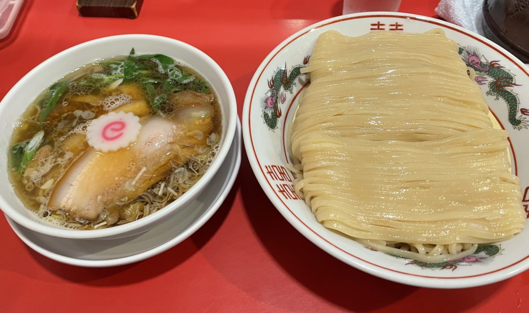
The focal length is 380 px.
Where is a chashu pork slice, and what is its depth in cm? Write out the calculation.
Pixel: (132, 163)
Endpoints: (52, 209), (212, 115)
Span in pixels = √((212 - 52)² + (209 - 115)²) = 186 px
Actual span ≈ 12.9 cm
Depth = focal length × actual span / span in pixels = 380 × 12.9 / 186 = 26.4 cm
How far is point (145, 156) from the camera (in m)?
0.269
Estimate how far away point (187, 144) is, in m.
0.276
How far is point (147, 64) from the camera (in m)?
0.311
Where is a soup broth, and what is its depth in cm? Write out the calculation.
Pixel: (103, 165)
Endpoints: (13, 187), (214, 97)
Span in pixels = √((214 - 13)² + (187 - 97)²) = 220 px
Actual span ≈ 16.0 cm
Depth = focal length × actual span / span in pixels = 380 × 16.0 / 220 = 27.6 cm
